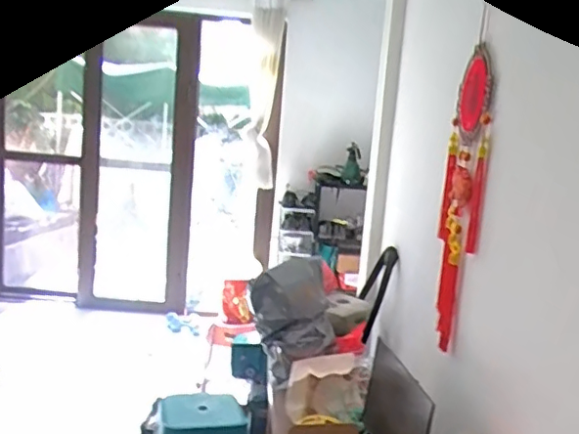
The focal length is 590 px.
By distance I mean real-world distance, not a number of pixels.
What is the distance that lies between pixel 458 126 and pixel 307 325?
87.6 centimetres

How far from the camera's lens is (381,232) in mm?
2827

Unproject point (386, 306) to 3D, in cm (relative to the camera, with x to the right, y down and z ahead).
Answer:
(39.9, 36.7, 243.1)

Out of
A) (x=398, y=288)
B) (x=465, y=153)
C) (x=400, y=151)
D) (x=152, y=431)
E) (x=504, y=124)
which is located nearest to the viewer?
(x=504, y=124)

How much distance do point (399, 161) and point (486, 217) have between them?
1.23 metres

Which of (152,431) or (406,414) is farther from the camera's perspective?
(152,431)

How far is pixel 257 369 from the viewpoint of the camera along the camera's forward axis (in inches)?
101.33

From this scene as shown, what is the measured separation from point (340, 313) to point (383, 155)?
2.468 ft

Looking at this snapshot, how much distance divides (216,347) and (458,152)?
1.57 m

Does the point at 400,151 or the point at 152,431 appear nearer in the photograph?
the point at 152,431

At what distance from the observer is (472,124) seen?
63.26 inches

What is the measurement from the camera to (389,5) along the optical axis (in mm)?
2759

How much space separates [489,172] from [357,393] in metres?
0.93

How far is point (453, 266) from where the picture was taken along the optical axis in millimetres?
1698

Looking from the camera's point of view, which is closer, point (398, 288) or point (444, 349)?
point (444, 349)

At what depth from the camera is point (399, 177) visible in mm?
2763

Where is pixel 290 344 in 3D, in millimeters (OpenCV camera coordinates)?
(5, 457, 2122)

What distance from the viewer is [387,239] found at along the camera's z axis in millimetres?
2861

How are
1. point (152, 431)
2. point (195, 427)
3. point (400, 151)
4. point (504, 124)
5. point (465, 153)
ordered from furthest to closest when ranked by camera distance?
point (400, 151) → point (152, 431) → point (195, 427) → point (465, 153) → point (504, 124)

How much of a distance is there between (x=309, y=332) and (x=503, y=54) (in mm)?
1140

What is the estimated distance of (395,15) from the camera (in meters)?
2.68

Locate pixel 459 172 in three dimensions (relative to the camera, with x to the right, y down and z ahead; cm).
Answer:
(47.4, -12.4, 165.8)

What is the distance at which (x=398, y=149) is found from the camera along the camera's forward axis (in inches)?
107.86
